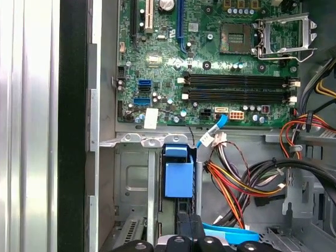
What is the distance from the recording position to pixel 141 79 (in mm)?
320

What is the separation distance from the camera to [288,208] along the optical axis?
277mm

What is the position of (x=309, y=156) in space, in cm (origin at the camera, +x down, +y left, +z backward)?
(3.9, -17.7, -28.7)

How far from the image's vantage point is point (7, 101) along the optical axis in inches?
13.24

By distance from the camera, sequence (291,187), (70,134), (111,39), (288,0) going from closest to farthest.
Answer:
(70,134), (291,187), (111,39), (288,0)

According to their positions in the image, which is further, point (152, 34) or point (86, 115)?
point (152, 34)

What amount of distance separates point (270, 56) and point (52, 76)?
30.6cm

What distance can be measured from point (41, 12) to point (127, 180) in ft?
0.871

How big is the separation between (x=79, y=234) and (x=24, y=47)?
11.49 inches

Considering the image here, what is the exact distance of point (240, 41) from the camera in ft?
1.052

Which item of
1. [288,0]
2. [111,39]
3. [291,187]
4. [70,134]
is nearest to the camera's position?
[70,134]

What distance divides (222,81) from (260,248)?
0.245 meters

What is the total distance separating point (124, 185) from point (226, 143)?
0.156 m

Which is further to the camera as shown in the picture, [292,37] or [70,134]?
[292,37]

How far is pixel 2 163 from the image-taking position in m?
0.335

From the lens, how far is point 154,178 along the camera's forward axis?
0.595 ft

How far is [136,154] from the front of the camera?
33.5cm

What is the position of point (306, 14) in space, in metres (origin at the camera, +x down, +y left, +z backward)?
(-0.142, -0.176, -0.296)

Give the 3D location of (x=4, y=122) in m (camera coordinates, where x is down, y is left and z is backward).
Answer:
(-0.005, 0.232, -0.336)

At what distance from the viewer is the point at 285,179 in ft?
0.918

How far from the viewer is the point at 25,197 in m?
0.335

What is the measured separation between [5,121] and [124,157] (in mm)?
176

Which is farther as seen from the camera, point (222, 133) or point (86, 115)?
point (222, 133)
